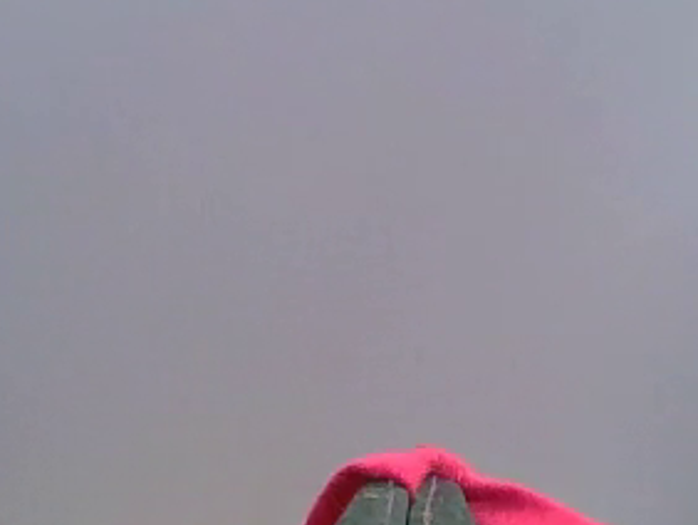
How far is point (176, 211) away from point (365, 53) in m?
0.179

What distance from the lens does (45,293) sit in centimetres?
74.4

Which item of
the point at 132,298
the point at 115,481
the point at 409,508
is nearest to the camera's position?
the point at 409,508

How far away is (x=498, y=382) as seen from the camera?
89.6 centimetres

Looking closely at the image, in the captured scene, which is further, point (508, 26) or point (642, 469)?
point (642, 469)

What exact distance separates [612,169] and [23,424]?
1.725 feet

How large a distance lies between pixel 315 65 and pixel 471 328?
0.275 m

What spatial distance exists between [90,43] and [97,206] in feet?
0.377

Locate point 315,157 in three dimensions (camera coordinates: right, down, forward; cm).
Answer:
(-2.3, -7.7, 74.9)

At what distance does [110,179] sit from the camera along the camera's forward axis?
71.6cm

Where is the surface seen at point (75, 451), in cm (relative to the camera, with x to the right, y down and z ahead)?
(-22.5, 15.7, 81.1)

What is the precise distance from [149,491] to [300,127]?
0.348 m

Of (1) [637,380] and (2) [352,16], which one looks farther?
(1) [637,380]

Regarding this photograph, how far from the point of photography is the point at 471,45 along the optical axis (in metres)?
0.740

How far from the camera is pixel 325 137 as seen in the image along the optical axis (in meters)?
0.744

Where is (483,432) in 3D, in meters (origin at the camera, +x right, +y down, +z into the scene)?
(0.130, 0.164, 0.917)

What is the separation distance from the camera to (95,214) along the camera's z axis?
28.55 inches

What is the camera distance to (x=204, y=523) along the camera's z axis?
0.880 m

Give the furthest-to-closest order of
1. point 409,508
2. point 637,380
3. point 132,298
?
point 637,380 > point 132,298 > point 409,508

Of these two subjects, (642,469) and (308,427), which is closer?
(308,427)

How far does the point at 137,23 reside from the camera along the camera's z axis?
26.53 inches

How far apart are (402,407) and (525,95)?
298 millimetres

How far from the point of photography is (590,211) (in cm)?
83.3
